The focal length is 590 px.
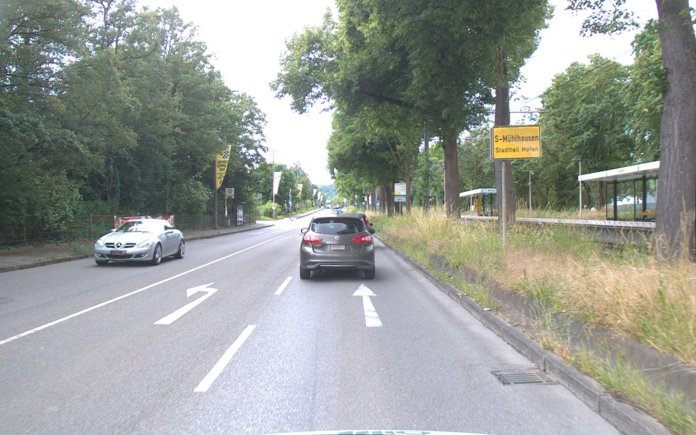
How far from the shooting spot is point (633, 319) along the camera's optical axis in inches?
205

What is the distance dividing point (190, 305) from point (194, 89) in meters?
31.0

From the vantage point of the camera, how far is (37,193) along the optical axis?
2134 cm

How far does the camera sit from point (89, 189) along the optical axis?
2787cm

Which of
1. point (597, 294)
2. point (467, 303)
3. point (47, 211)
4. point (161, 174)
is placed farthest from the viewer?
point (161, 174)

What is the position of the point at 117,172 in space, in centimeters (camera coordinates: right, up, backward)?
(-1246, 209, -3088)

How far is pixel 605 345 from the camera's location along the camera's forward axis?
4789 millimetres

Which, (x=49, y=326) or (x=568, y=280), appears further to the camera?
(x=49, y=326)

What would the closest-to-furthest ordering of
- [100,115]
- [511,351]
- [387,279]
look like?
[511,351] → [387,279] → [100,115]

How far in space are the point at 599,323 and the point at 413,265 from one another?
11394 mm

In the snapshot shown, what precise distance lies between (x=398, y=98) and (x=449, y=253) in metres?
11.0

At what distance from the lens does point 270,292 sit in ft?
37.5

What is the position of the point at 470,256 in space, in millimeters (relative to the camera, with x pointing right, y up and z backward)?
(2431, -849, -12150)

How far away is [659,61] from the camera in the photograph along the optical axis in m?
8.47

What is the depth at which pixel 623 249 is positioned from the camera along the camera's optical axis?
1063cm

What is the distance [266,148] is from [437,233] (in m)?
44.5

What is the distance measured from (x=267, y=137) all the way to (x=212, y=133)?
48.3 feet

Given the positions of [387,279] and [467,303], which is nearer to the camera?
[467,303]

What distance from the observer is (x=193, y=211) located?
45357 mm

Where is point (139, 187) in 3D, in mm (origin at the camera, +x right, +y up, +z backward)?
(-11762, 1365, -32057)

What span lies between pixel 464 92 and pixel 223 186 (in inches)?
1755

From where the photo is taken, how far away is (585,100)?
42.1 m

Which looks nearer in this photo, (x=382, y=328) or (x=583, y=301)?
(x=583, y=301)
